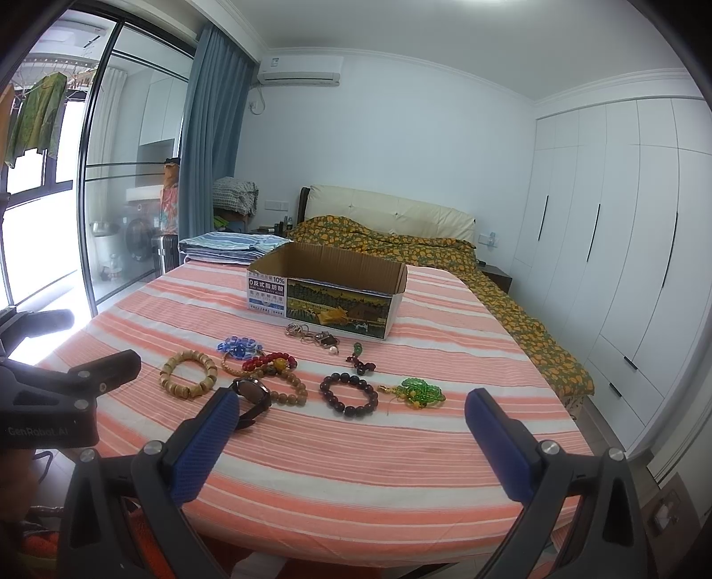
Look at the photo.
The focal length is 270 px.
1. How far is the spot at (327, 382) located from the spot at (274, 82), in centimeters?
~289 centimeters
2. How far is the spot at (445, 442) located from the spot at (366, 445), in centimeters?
~10 centimeters
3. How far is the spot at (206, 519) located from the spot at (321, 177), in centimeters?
~269 centimeters
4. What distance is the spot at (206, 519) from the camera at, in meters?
~0.17 meters
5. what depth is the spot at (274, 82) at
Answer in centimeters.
~194 centimeters
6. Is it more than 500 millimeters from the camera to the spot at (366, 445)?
No
